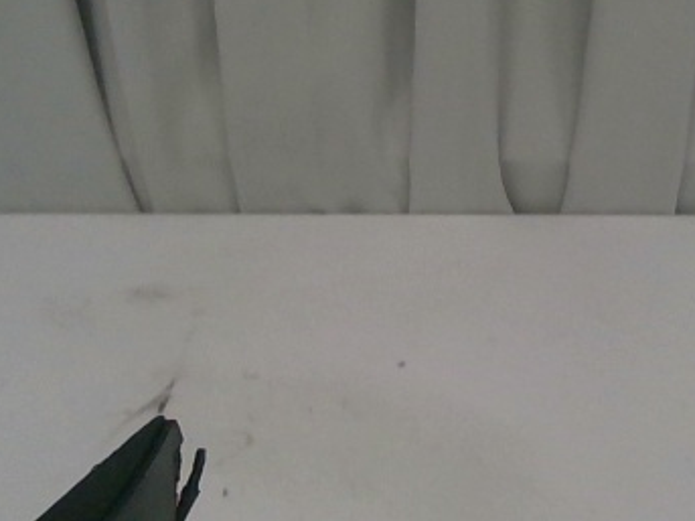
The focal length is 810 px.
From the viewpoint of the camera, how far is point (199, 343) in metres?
0.55

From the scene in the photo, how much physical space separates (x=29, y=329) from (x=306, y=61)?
26.5cm

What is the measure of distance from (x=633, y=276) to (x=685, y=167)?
0.10 metres

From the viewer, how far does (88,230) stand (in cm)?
67.4

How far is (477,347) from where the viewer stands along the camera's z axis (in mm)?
531

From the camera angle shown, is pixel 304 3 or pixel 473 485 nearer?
pixel 473 485

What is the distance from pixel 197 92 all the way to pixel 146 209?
12.3cm

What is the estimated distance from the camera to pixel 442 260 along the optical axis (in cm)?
61.7

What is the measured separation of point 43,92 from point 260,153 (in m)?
0.16

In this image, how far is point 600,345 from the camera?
0.53 meters

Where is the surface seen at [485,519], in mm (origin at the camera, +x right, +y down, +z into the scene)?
(71, 133, 413)

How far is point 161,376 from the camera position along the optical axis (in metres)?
0.52

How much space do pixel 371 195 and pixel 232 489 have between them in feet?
0.91

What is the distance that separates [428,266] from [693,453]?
0.24m

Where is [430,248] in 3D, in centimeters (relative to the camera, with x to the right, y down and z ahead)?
(6.6, -1.0, 63.1)

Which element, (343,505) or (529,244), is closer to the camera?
(343,505)

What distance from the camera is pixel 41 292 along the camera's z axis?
602 millimetres

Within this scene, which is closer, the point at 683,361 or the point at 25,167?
the point at 683,361

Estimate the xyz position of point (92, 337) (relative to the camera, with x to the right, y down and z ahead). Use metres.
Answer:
(-0.171, 0.052, 0.558)

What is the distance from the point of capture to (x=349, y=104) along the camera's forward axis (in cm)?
59.4

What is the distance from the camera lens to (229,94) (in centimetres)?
58.0
